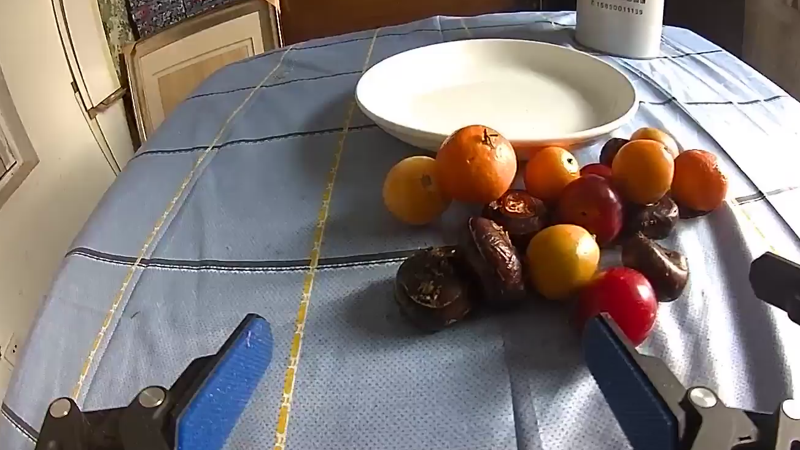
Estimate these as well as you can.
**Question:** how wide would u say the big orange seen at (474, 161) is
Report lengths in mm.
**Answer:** ~44 millimeters

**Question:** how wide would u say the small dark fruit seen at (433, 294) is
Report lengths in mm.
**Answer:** ~34 millimeters

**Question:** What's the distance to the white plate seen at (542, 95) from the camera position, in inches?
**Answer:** ~13.8 inches

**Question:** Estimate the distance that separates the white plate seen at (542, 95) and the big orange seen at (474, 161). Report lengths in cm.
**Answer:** ~20.1 centimeters

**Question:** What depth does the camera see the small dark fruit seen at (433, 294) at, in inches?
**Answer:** ~6.6 inches

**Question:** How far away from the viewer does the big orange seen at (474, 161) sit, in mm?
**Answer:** ~195 millimeters

